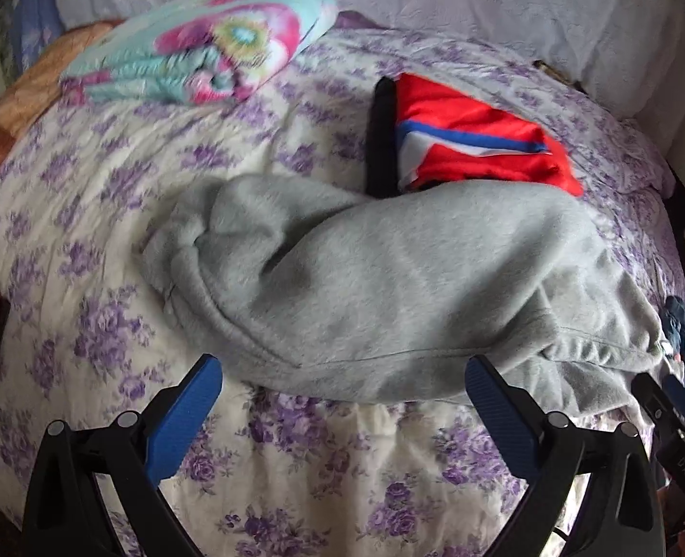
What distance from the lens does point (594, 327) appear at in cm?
22.8

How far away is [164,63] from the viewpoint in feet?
0.873

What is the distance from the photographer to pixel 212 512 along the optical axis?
0.136 m

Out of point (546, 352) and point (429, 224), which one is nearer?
point (429, 224)

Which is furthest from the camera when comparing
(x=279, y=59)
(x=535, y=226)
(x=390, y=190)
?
(x=279, y=59)

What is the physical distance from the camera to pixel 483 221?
192mm

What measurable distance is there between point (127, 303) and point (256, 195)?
0.415 ft

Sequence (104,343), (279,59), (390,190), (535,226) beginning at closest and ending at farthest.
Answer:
(104,343) < (535,226) < (390,190) < (279,59)

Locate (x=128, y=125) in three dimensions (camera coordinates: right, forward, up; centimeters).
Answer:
(-28.1, 27.3, 19.9)

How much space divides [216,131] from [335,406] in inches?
11.49

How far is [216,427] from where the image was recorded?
0.168m

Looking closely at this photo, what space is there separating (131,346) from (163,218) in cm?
11.2

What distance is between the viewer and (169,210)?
221mm

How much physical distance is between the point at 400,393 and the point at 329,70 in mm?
494

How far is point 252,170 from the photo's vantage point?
0.271 m

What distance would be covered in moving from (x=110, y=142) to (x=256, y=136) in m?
0.199

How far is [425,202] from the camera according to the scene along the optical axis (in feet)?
0.610

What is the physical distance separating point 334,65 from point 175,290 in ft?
1.548

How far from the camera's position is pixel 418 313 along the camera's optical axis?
0.193 metres

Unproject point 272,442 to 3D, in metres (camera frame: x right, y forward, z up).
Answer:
(-0.046, 0.170, -0.108)

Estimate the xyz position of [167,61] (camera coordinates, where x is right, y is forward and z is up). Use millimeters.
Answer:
(-236, 264, 292)

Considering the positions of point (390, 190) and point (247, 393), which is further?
point (390, 190)
